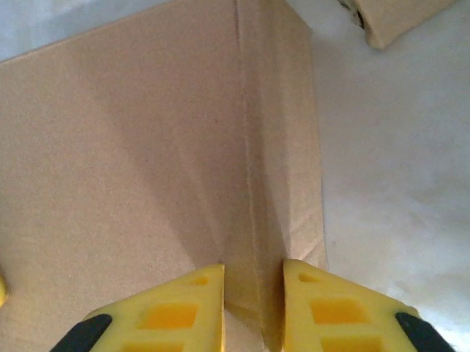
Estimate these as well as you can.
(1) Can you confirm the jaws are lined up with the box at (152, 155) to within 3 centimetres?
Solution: Nope.
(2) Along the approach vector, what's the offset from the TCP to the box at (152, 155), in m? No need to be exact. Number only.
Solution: 0.02
